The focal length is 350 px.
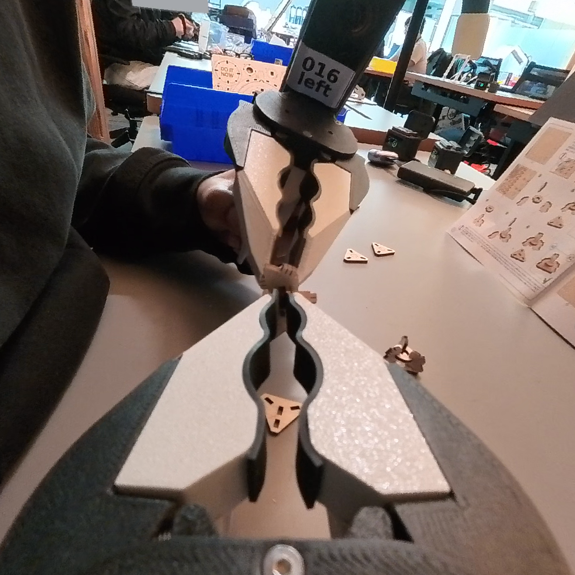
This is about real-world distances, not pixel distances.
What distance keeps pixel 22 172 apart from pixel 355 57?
19.7 cm

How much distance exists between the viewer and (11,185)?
182 millimetres

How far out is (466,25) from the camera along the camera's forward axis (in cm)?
257.9

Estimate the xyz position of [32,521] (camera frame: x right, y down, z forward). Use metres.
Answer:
(-0.043, 0.039, 0.055)

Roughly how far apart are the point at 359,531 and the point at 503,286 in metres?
0.433

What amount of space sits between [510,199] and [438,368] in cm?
30.1

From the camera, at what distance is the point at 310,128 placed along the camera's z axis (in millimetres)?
234

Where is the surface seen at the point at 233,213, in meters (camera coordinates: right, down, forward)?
(-0.040, -0.052, 0.267)

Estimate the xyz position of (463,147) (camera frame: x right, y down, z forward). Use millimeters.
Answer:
(376, -290, 793)

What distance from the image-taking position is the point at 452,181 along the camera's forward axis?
0.651m

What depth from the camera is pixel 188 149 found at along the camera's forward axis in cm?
58.4

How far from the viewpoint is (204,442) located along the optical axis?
69mm

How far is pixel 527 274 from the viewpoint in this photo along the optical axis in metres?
0.395

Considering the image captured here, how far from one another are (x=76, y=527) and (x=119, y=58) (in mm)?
2702

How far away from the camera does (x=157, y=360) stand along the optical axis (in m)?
0.236

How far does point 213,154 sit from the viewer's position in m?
0.597
